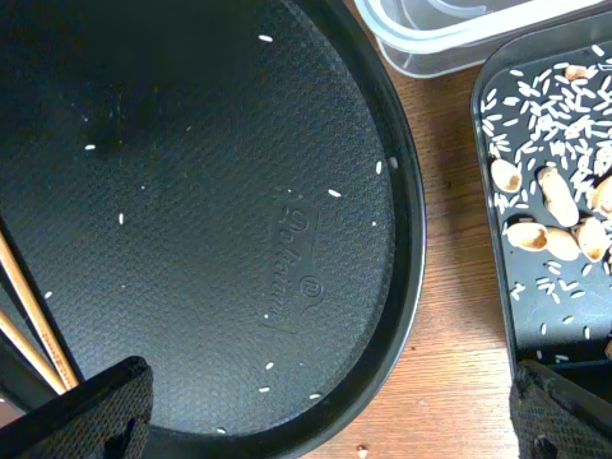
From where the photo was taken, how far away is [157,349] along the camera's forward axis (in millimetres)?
296

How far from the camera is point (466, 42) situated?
0.189m

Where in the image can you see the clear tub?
(460,32)

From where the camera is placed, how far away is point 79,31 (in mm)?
241

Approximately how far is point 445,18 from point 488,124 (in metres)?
0.054

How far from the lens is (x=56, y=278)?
0.984ft

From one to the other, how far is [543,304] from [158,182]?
0.765ft

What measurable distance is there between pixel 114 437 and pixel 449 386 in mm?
217

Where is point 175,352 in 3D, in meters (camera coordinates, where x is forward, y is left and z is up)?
(0.293, 0.090, -0.086)

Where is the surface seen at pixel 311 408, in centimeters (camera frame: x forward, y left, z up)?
(27.4, -0.4, -11.9)

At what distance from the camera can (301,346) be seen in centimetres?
26.4

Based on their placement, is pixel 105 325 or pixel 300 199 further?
pixel 105 325

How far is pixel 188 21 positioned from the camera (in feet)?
0.731

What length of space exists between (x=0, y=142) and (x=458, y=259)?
0.298 m

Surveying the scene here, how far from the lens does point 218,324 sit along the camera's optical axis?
0.907ft

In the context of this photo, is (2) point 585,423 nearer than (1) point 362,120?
Yes

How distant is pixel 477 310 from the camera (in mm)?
232

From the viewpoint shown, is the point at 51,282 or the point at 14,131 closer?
the point at 14,131
